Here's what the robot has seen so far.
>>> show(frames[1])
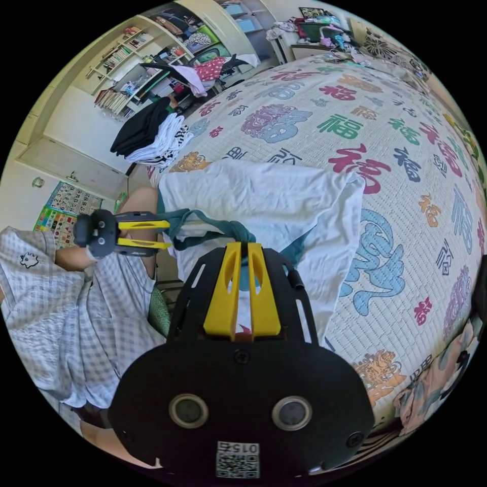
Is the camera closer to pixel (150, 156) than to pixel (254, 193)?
no
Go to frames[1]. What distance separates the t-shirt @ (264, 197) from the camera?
9.7 in
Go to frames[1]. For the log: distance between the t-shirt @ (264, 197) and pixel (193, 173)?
8.7 in
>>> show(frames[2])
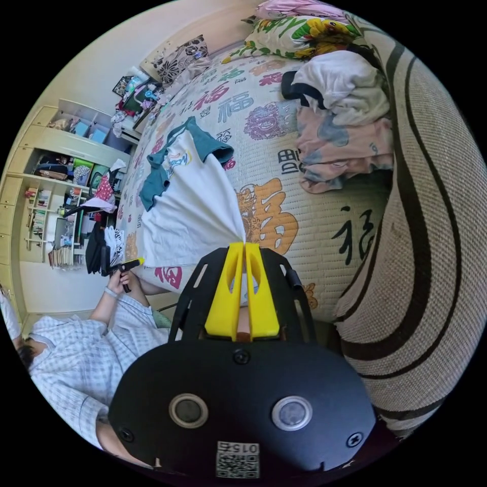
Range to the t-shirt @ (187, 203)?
14.2 in
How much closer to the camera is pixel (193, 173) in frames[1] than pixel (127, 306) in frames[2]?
4.5 in
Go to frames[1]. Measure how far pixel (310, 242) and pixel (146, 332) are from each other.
16.0 in
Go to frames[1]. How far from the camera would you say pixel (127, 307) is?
10.6 in
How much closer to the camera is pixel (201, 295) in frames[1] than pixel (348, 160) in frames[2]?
3.1 in
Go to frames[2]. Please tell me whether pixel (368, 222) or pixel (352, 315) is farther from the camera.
pixel (368, 222)
